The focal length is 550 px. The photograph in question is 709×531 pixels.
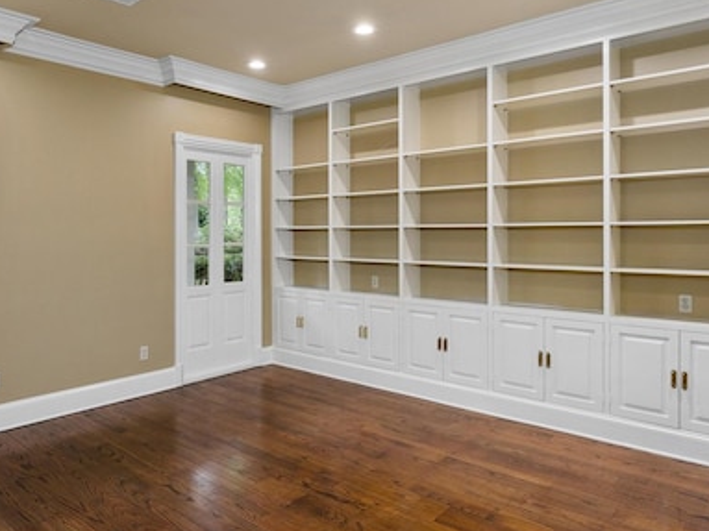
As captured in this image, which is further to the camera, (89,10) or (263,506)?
(89,10)

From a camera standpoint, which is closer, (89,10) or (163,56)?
(89,10)

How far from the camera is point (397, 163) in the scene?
17.7ft

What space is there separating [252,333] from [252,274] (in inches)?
24.9

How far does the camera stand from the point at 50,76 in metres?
4.12

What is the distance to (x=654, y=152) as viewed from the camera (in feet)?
13.1

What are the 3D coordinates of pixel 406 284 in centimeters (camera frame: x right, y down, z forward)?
(46, 16, 509)

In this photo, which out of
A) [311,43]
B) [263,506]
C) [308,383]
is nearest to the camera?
[263,506]

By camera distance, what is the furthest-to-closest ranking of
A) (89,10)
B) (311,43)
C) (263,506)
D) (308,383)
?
(308,383)
(311,43)
(89,10)
(263,506)

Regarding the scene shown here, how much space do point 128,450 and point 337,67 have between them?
12.1 ft

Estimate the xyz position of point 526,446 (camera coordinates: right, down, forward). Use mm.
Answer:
(1137, 1205, 3860)

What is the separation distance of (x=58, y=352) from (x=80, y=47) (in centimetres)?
246

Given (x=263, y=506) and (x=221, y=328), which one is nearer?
(x=263, y=506)

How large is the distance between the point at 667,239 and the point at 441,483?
7.55ft

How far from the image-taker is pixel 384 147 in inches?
214

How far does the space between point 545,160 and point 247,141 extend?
2.96m

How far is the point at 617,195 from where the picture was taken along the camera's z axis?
4043mm

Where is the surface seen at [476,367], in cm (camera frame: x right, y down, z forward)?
(97, 81, 460)

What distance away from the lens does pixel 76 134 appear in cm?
430

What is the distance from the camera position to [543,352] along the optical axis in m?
4.26

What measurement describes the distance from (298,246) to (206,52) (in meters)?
2.38

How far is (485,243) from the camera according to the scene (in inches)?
191

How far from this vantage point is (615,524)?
2874 mm
